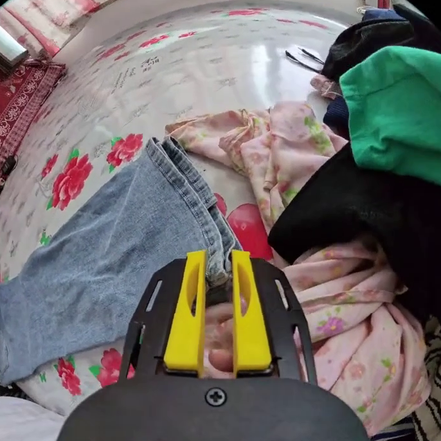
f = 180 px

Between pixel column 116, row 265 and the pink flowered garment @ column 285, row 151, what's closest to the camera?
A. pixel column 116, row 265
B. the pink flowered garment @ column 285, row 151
B
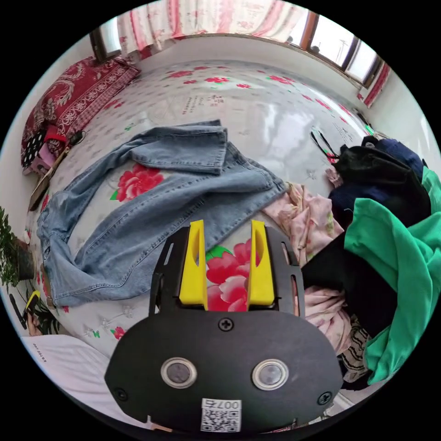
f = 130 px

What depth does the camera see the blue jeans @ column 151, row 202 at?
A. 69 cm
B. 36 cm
B
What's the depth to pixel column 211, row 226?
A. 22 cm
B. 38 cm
B
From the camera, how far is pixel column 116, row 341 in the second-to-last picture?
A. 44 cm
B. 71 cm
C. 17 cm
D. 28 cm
D
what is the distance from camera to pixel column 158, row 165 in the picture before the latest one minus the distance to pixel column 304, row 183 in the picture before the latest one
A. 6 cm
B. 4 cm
A
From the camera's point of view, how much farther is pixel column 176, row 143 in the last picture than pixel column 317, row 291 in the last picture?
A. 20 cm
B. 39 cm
A
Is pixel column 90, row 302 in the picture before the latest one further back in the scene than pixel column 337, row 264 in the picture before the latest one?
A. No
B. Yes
B
